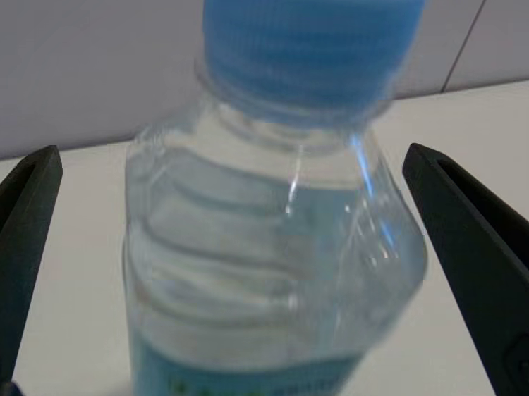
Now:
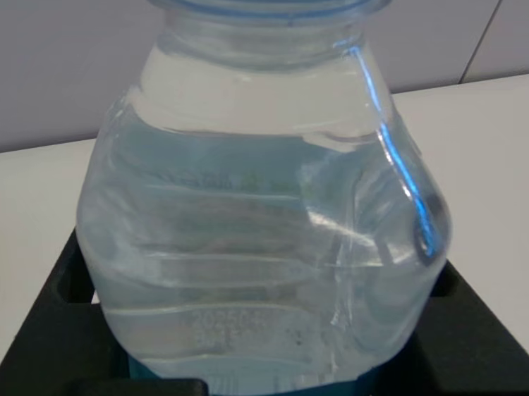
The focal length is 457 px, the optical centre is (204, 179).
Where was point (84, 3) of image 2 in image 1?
[84, 21]
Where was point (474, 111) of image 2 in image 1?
[454, 119]
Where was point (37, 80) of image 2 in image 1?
[39, 92]
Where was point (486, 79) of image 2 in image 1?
[467, 88]
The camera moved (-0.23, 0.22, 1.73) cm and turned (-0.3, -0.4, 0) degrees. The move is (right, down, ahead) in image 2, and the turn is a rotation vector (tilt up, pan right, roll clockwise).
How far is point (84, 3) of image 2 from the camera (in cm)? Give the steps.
In image 1: (84, 21)
Lens distortion: small
With the camera's turn undone = (84, 21) rotated by (0.3, 0.4, 0) degrees = (87, 19)
Parallax in y = 19 - 3 = 16 px
Pixels from centre = 19 - 179 = -160 px
Depth = (focal length * move down - pixels from centre * move ahead) / parallax = (457 * 0.22 - (-160) * 1.73) / 16 = (100.54 - (-276.8)) / 16 = 377.34 / 16 = 23.6 cm
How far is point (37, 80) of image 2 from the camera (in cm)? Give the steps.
In image 1: (39, 92)
Lens distortion: small
With the camera's turn undone = (39, 92) rotated by (0.3, 0.4, 0) degrees = (42, 90)
Parallax in y = 90 - 80 = 10 px
Pixels from centre = 90 - 179 = -89 px
Depth = (focal length * move down - pixels from centre * move ahead) / parallax = (457 * 0.22 - (-89) * 1.73) / 10 = (100.54 - (-153.97)) / 10 = 254.51 / 10 = 25.5 cm
